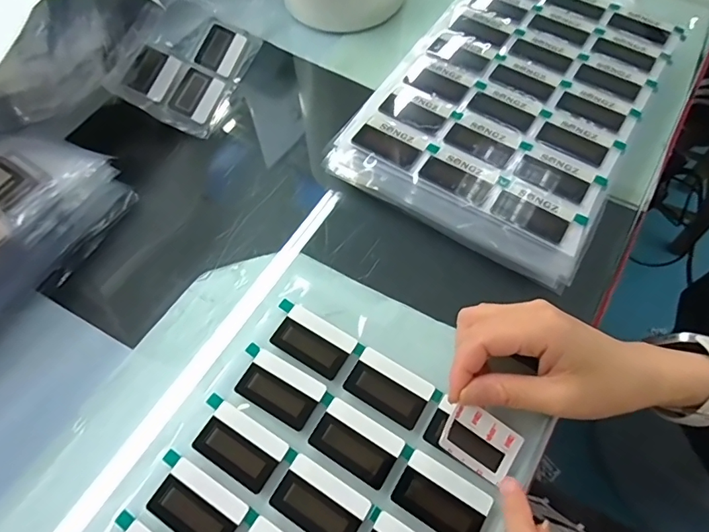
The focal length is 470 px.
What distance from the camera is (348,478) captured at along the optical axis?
29.0cm

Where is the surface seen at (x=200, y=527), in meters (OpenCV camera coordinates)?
(-0.092, 0.155, 0.280)

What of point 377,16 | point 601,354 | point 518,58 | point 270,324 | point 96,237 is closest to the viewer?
point 601,354

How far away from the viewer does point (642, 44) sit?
16.49 inches

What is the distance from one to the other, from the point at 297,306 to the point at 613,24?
1.291 feet

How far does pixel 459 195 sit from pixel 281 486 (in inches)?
9.20

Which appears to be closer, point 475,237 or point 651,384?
point 651,384

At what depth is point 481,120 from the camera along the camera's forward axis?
383 mm

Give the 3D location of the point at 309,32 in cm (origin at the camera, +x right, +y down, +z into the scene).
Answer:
(-4.8, -24.9, 50.1)

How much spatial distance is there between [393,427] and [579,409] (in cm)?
11.3

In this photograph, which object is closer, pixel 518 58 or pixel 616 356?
pixel 616 356

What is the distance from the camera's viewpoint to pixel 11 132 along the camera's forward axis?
1.245 feet

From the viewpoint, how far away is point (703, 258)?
60.14 inches

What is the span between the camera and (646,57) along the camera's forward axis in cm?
41.4

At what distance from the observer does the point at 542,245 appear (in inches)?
13.12

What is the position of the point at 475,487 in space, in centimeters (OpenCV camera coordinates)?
(7.4, 13.6, 28.6)

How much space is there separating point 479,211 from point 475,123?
8.4cm

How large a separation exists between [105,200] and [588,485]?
1.008 m

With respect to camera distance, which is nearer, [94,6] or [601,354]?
[601,354]

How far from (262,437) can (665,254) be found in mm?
1325

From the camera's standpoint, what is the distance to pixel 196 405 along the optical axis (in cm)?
31.6

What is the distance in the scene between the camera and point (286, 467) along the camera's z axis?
294 mm

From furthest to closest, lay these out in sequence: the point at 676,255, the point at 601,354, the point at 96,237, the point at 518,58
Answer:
the point at 676,255
the point at 518,58
the point at 96,237
the point at 601,354
